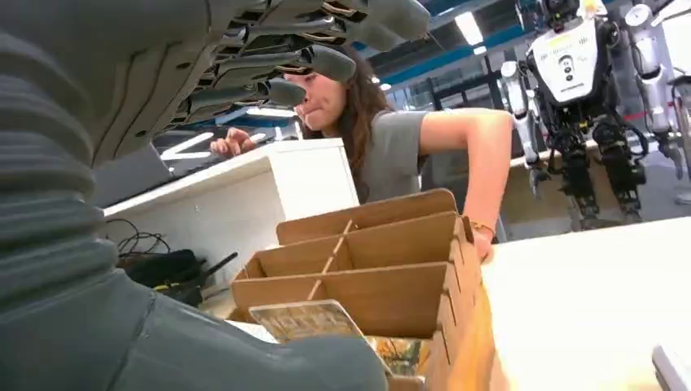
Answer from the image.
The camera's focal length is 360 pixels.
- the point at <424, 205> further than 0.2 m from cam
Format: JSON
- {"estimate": true}
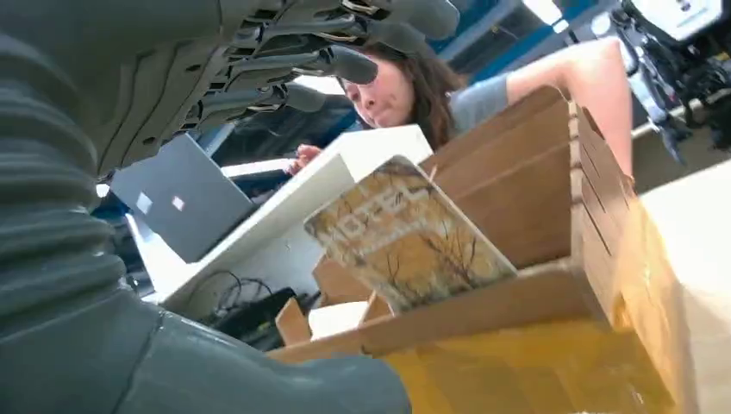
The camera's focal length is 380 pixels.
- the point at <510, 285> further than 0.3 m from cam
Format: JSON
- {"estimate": false}
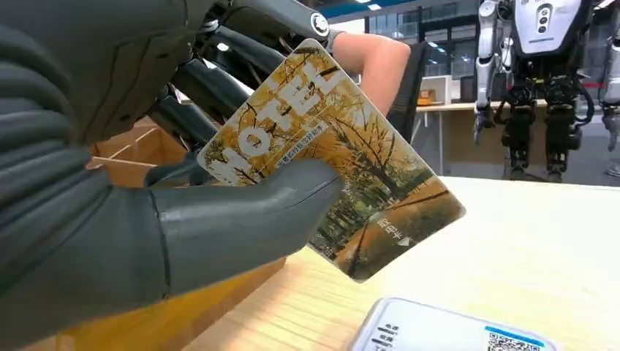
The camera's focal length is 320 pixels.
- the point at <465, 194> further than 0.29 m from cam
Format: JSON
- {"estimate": true}
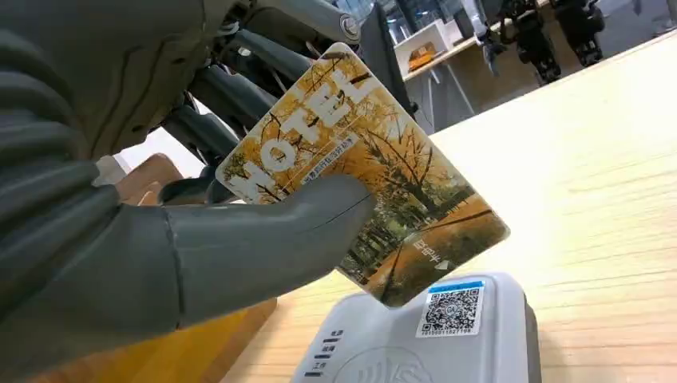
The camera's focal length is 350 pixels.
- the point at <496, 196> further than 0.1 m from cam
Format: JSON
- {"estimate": true}
